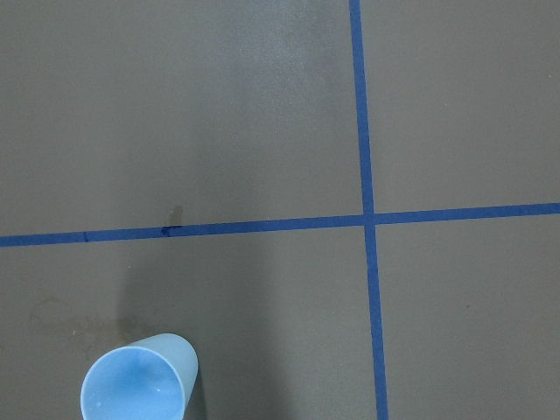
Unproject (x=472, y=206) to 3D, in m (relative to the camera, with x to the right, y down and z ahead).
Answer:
(0.175, -0.002, 0.365)

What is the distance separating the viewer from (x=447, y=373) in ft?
1.18

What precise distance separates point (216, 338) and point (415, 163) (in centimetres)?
24.2

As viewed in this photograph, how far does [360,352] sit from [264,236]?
0.14m

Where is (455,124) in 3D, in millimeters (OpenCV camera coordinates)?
(160, -77, 369)

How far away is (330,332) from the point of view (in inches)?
14.37

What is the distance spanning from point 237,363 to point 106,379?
110mm

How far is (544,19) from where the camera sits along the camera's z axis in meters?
0.37

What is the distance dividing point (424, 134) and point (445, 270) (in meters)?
0.12

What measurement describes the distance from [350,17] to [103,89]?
242 mm

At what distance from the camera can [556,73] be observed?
36.7cm

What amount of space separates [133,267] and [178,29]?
228 mm

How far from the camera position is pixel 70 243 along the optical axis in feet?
1.24

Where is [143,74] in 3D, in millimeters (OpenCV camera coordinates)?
(-130, -127, 382)

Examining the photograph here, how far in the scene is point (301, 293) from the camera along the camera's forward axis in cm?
36.7

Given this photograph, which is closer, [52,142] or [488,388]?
[488,388]

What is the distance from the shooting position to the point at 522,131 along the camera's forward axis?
1.201ft

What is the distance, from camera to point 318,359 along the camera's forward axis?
0.36m

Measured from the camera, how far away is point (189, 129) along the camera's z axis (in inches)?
14.88
